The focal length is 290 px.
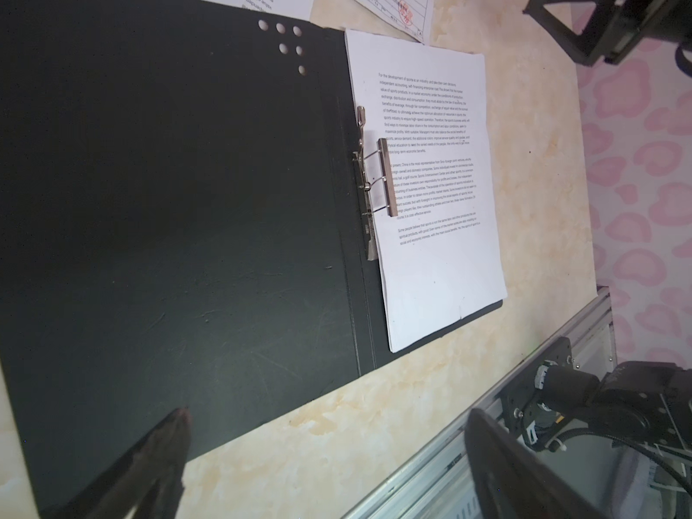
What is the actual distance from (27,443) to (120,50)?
0.228 m

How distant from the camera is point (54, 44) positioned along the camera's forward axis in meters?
0.159

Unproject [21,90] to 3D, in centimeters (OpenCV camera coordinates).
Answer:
(-18.3, -9.0, 15.1)

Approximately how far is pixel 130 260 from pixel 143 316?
3.6 cm

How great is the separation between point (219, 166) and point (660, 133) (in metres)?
0.727

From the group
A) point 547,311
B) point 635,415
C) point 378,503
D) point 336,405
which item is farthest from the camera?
point 547,311

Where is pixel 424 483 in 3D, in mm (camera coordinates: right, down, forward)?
(88, 238, 337)

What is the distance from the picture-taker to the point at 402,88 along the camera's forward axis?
1.034 feet

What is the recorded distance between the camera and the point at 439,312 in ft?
1.137

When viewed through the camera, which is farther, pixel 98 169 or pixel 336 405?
pixel 336 405

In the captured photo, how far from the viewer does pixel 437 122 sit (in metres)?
0.345

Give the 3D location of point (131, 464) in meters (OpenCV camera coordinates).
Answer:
(-0.052, 0.047, 0.067)

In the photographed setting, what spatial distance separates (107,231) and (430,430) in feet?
1.188

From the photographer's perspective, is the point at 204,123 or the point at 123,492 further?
the point at 204,123

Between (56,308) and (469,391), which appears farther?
(469,391)

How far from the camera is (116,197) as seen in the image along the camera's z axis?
176mm

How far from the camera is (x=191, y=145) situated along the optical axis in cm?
20.0

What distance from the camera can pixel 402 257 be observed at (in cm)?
31.4

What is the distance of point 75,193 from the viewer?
0.539ft

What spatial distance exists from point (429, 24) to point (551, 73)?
294 millimetres

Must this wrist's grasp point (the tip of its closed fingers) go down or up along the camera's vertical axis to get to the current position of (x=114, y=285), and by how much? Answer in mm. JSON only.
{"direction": "up", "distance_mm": 35}

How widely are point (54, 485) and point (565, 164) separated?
72.3cm

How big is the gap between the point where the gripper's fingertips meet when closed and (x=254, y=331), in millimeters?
148

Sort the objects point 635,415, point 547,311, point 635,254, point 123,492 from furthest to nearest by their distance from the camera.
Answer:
point 635,254, point 547,311, point 635,415, point 123,492

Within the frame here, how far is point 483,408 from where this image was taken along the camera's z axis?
0.397 meters

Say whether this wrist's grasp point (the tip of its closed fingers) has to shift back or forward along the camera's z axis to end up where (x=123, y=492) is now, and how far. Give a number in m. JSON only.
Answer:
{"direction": "back", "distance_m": 0.032}

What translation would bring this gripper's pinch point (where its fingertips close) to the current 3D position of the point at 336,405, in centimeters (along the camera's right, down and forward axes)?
(-0.3, 7.7, 17.8)
